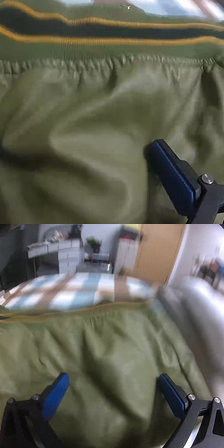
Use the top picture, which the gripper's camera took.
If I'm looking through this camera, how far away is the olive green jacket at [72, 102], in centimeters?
Approx. 11.0cm
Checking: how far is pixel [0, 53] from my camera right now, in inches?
Approx. 4.2in
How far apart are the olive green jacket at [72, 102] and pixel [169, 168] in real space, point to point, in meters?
Approx. 0.070m
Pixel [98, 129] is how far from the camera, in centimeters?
Approx. 10.6cm
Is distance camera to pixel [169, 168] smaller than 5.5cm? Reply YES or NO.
NO
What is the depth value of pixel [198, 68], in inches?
Approx. 6.4in
